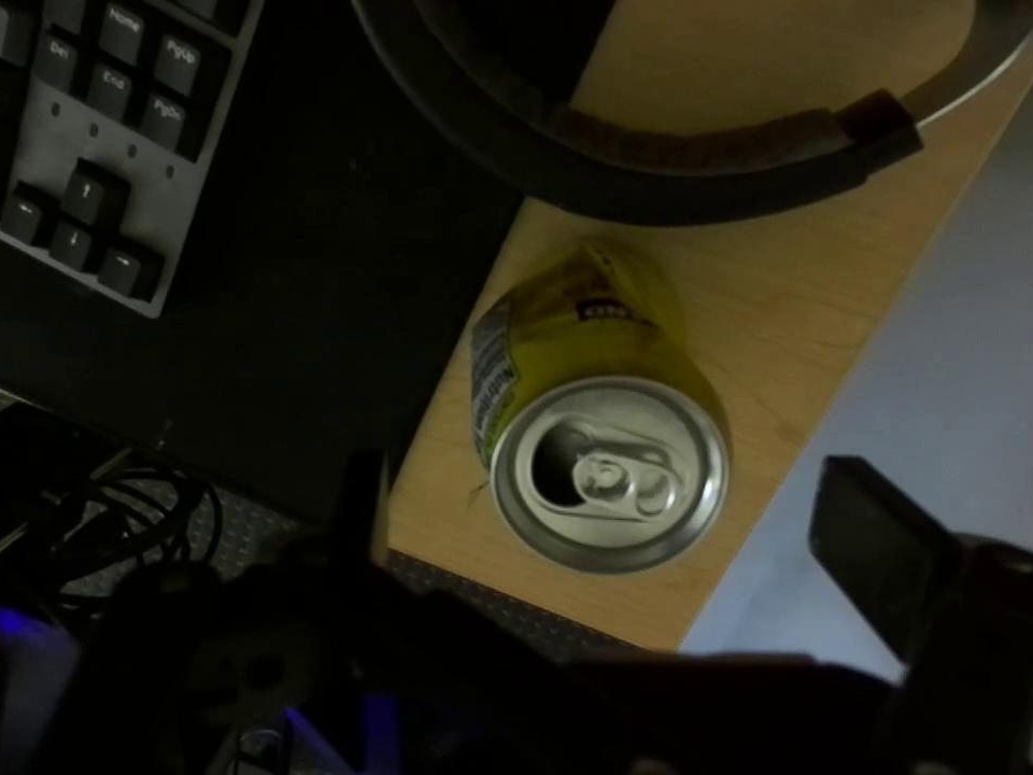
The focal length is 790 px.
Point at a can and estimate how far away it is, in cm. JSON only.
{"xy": [600, 428], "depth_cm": 18.2}
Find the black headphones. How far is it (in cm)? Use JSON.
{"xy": [614, 173], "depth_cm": 22.5}
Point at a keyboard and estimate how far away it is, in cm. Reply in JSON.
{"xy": [36, 111], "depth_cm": 26.4}
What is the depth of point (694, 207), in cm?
22.4
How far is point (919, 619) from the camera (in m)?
0.125
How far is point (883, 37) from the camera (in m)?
0.249
